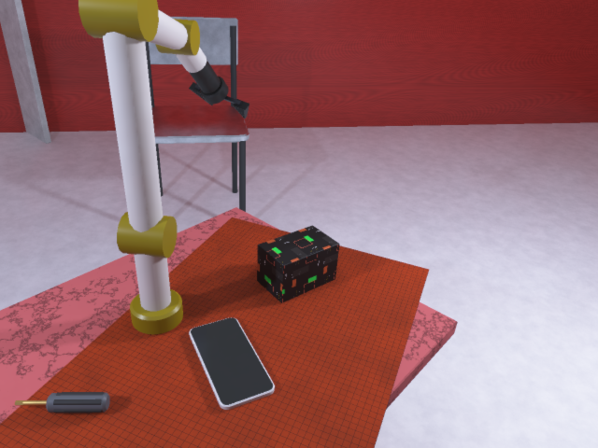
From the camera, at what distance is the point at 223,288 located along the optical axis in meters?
0.829

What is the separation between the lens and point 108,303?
77.9 centimetres

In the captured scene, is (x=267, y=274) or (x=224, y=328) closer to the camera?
(x=224, y=328)

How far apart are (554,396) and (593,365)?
0.775ft

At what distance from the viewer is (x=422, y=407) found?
1420 millimetres

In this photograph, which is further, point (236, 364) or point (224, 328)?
point (224, 328)

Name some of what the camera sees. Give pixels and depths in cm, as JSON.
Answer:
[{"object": "box", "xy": [297, 262], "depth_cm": 78.3}, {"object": "screwdriver", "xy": [73, 402], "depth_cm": 58.6}, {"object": "phone", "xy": [231, 363], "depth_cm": 67.4}]

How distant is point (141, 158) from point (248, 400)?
337mm

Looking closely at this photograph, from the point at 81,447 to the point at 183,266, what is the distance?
1.209 feet

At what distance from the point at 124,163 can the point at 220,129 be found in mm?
1465

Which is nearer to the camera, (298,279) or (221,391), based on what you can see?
(221,391)

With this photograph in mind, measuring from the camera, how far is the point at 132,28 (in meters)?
0.509

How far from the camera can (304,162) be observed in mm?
2930

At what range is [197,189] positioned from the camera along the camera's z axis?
8.334 feet

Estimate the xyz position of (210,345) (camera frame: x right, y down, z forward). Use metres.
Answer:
(-0.129, 0.177, 0.701)

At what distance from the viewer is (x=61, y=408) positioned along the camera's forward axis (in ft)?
1.923

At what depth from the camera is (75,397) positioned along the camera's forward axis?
0.591m

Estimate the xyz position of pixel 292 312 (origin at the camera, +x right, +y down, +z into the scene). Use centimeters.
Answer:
(-1.1, 14.4, 78.7)
